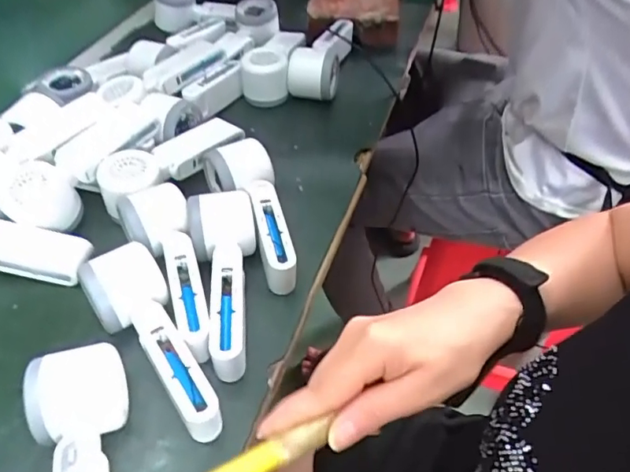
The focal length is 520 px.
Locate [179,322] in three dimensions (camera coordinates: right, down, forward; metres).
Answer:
(-0.099, 0.063, 0.380)

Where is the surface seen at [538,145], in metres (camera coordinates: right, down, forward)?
(0.308, -0.125, 0.734)

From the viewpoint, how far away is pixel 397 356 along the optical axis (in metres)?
0.28

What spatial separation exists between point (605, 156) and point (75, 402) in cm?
65.5

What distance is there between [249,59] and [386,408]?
0.47m

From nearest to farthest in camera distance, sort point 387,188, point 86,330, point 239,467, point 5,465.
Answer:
point 239,467
point 5,465
point 86,330
point 387,188

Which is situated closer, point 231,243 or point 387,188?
point 231,243

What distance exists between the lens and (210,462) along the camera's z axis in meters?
0.35

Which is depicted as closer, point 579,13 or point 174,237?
point 174,237

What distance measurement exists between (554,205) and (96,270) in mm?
618

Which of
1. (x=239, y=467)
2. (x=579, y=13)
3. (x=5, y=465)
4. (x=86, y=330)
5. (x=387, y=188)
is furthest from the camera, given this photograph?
(x=387, y=188)

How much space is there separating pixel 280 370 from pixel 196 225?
0.14 meters

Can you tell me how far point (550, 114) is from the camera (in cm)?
68.0

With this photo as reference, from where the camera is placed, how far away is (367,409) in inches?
11.12

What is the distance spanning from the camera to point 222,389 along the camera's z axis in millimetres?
381

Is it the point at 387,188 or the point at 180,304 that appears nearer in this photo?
the point at 180,304

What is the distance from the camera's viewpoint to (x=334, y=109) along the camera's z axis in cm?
65.9

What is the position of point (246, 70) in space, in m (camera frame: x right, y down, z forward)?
(-0.083, -0.200, 0.628)

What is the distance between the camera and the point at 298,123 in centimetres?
65.5

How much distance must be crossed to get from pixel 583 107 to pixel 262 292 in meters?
0.46

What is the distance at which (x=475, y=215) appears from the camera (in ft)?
2.62

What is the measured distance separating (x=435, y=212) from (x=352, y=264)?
0.21 metres

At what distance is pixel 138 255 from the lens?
41.2cm
